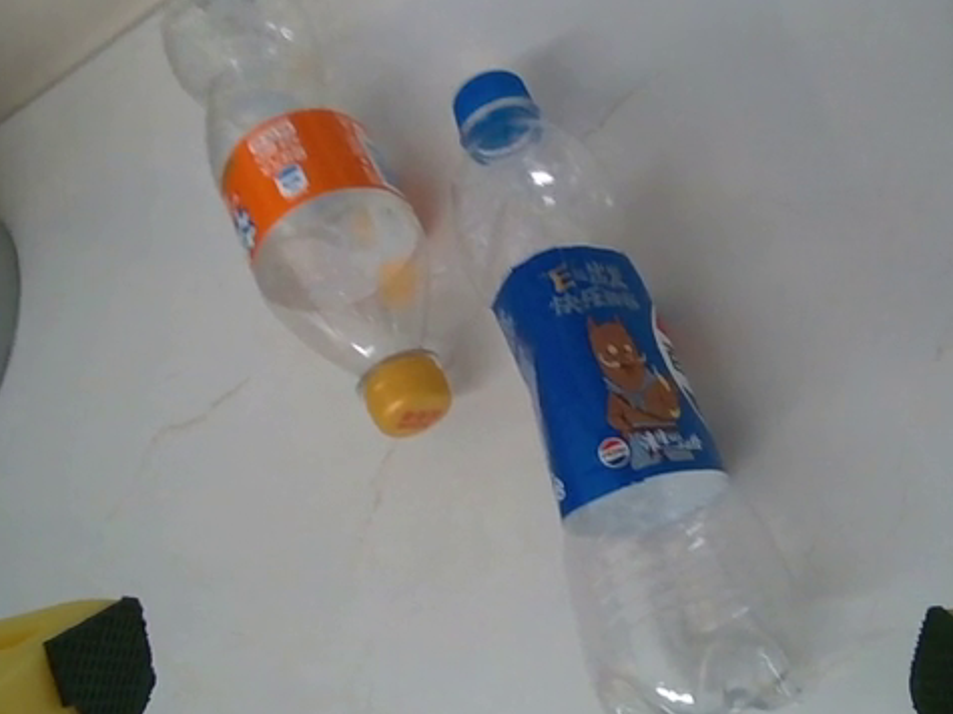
(1) Which side border of the image, left or right, has less space between it and the blue-labelled bottle at <681, 652>?
A) left
B) right
Solution: B)
(2) If a printed copy of the photo were rotated by 180 degrees twice, where would the orange-label bottle at <303, 155> be, left or right?
A) left
B) right
Solution: A)
(3) Suppose one were moved onto the camera's line of sight to the other, both keeping their distances. Which of the orange-label bottle at <303, 155> or the blue-labelled bottle at <681, 652> would do the blocking?
A) the orange-label bottle
B) the blue-labelled bottle
Solution: B)
(4) If the image were wrongly displayed as its mirror image, which way would one look from the orange-label bottle at <303, 155> to find the blue-labelled bottle at <681, 652>, right or left?
A) left
B) right
Solution: A)
